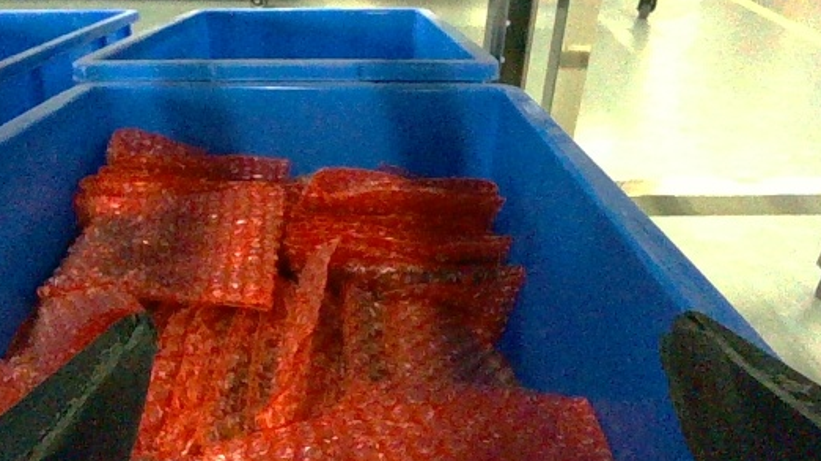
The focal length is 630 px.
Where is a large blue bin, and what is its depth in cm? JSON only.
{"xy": [214, 44], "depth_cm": 93.2}
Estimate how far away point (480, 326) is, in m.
0.417
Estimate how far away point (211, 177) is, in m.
0.470
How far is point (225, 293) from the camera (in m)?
0.354
